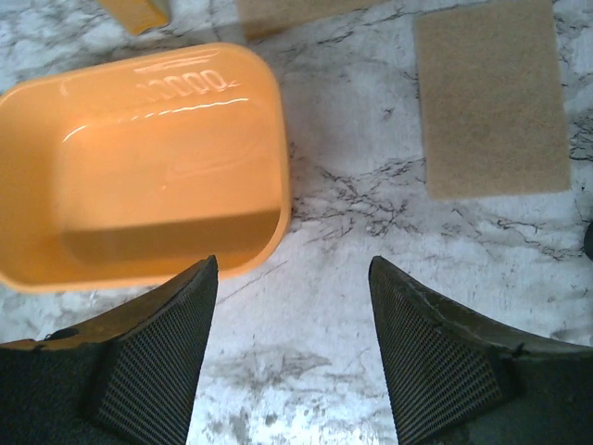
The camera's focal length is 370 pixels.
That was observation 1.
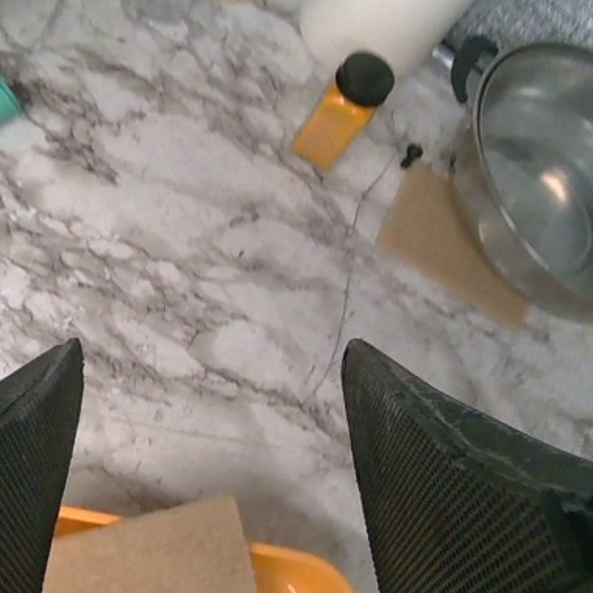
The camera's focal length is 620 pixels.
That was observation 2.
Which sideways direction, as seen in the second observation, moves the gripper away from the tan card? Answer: Right.
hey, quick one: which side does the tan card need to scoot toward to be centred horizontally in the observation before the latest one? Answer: Left.
